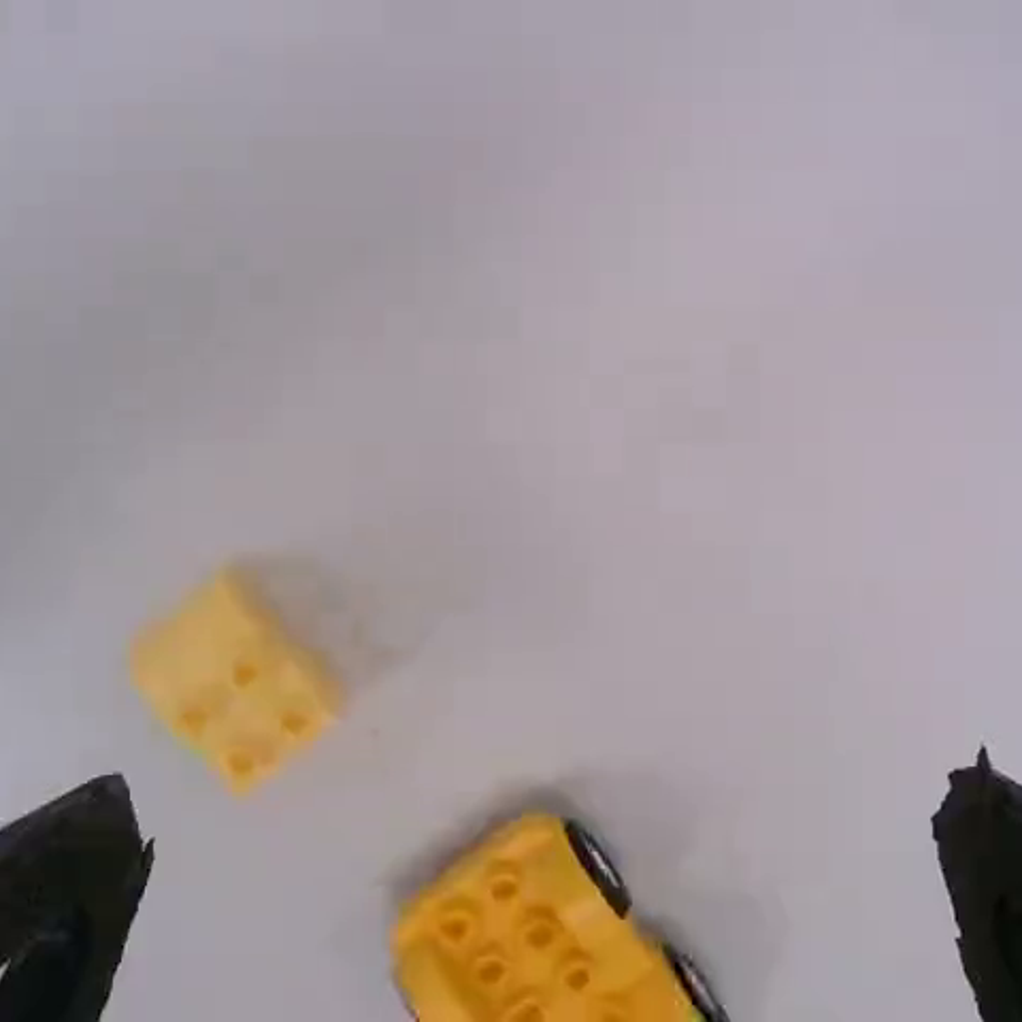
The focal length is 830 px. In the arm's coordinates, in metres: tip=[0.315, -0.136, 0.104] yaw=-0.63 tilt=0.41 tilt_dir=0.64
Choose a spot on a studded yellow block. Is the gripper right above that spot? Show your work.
Studded yellow block: at (237, 682)
Spot straight below the gripper: (481, 612)
Offset right in the picture ≈ -0.060 m
Offset up in the picture ≈ -0.011 m
Picture right, in the arm's axes = (cos(yaw), sin(yaw)) = (cos(-0.63), sin(-0.63)) = (0.808, -0.589)
Picture up, in the arm's axes = (-sin(yaw), cos(yaw)) = (0.589, 0.808)
Move = offset right · picture right + offset up · picture up = -0.060 · (0.808, -0.589) + (-0.011) · (0.589, 0.808) = (-0.055, 0.026) m
Target = tip + move = (0.315, -0.136) + (-0.055, 0.026) = (0.260, -0.110) m
Length of the move = √((-0.055)² + 0.026²) = 0.061 m
Lined up (within 0.02 m)? 0.061 ≥ 0.02, so no
